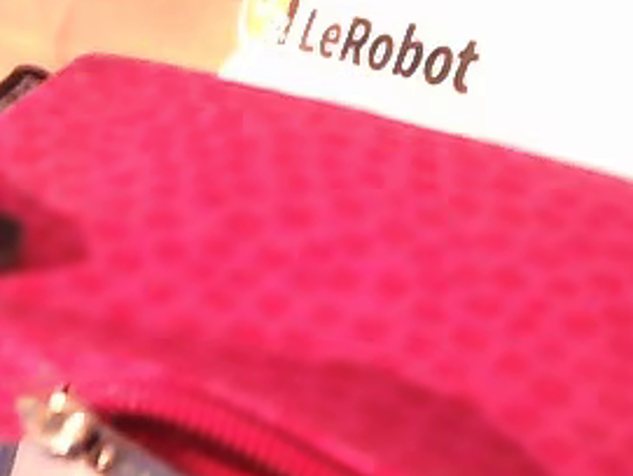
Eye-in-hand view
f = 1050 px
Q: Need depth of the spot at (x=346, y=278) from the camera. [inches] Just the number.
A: 6.2
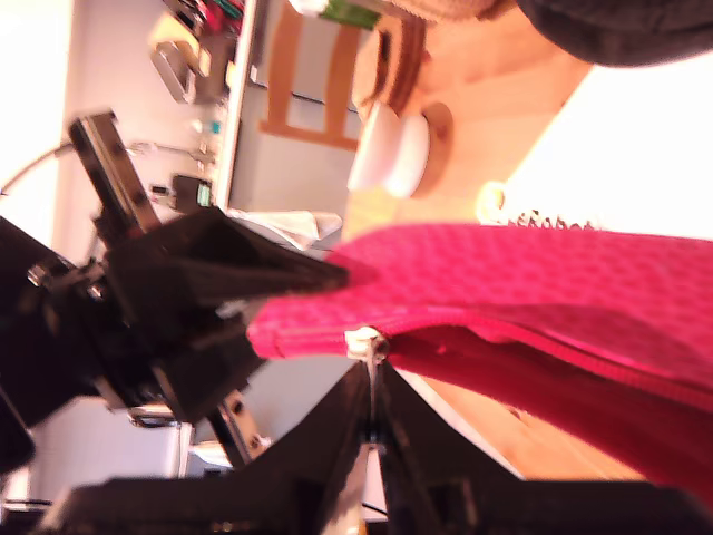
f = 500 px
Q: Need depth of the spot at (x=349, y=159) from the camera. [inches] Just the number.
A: 86.2
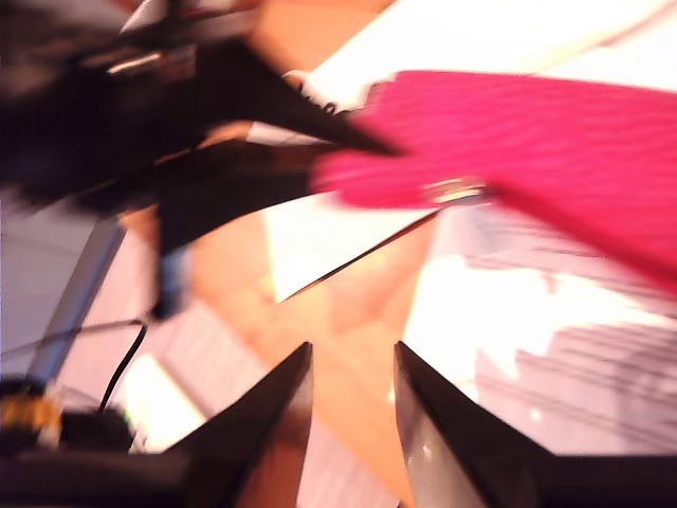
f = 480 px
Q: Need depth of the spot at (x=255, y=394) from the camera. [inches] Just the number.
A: 3.9
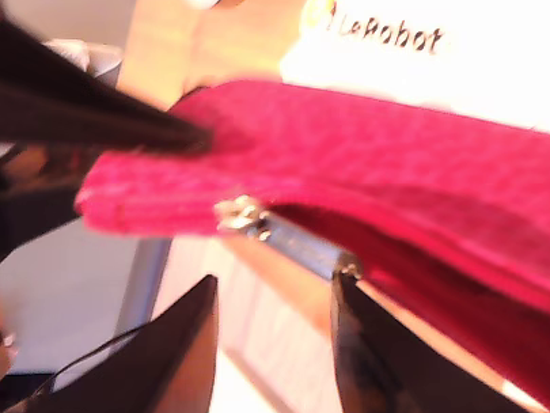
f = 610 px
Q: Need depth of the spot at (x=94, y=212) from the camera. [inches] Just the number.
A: 5.7
